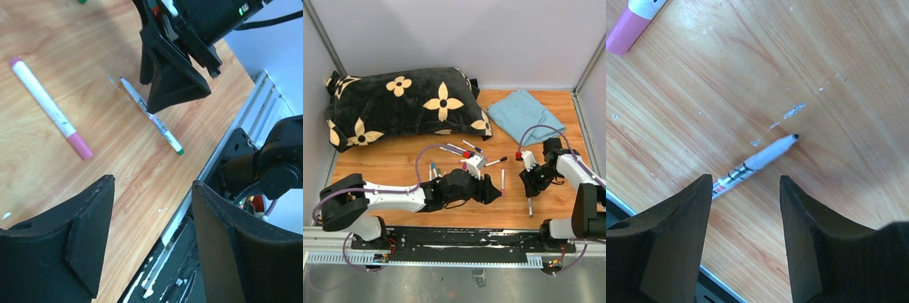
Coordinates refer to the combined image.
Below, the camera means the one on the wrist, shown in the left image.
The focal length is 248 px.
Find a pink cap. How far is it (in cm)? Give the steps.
Location: (81, 147)
Endpoints: (71, 134), (89, 158)
Size in pixels = sqrt((89 - 71)**2 + (158 - 134)**2) = 30 px
Physical size ~ 3.1 cm
Distance = focal length * physical size / size in pixels = 248 * 3.1 / 30 = 25.6 cm
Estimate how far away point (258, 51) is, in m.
0.54
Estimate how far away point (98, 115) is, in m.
0.29
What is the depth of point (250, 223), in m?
0.08
